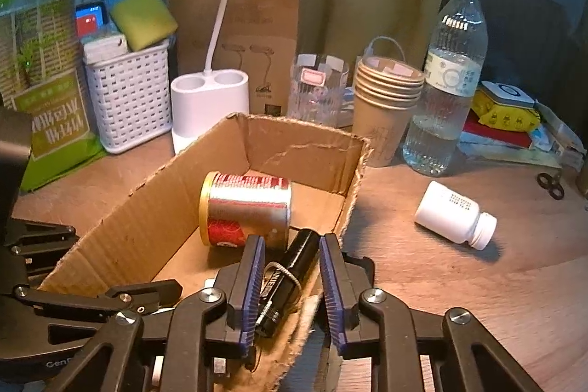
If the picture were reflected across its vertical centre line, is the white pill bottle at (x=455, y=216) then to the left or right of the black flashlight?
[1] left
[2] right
[1]
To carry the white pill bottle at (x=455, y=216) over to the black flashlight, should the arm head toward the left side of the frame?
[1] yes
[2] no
[1]
